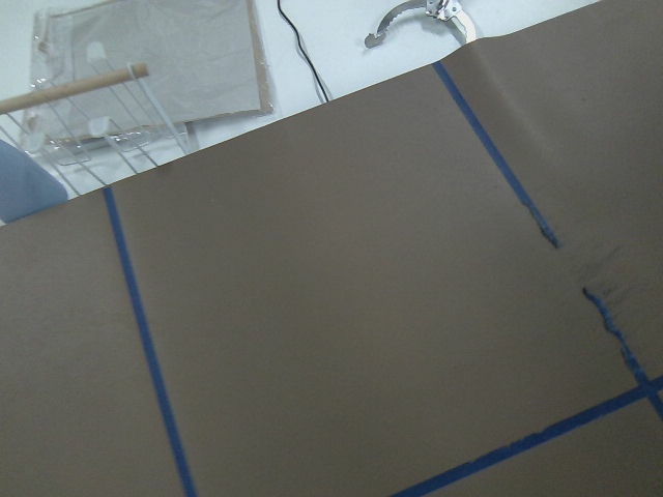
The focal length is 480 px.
is the spot at (174,83) closer than 1000 mm to the camera
A) Yes B) No
A)
The spot at (530,67) and the spot at (338,447): which one is nearer to the camera?
A) the spot at (338,447) B) the spot at (530,67)
A)
Please tell me the depth of the spot at (508,108) as seen from the camera.
A) 807 mm B) 346 mm C) 528 mm
C)
hey which is further back, the spot at (172,147) or the spot at (315,173)
A) the spot at (315,173) B) the spot at (172,147)
B)
